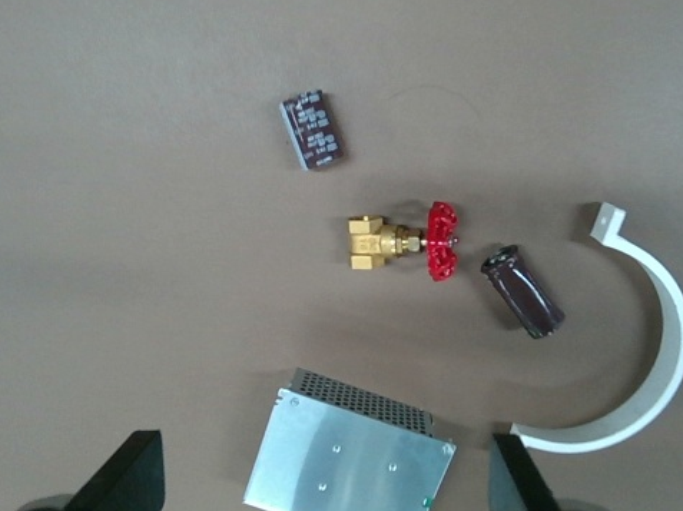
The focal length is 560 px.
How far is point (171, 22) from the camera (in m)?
0.368
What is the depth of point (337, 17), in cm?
36.3
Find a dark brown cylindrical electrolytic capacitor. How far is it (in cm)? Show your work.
Pixel: (504, 268)
Edge pixels: (496, 254), (554, 332)
Size in the image = sqrt((554 - 496)^2 + (332 - 254)^2) = 97 px
True size: about 6.6 cm
Distance = focal length * true size / size in the image = 560 * 6.6 / 97 = 38.1 cm
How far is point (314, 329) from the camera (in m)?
0.411
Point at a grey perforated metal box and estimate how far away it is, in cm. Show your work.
Pixel: (351, 463)
Edge pixels: (265, 433), (437, 490)
Size in the image = sqrt((437 - 265)^2 + (490 - 433)^2) = 181 px
True size: about 12.9 cm
Distance = focal length * true size / size in the image = 560 * 12.9 / 181 = 39.9 cm
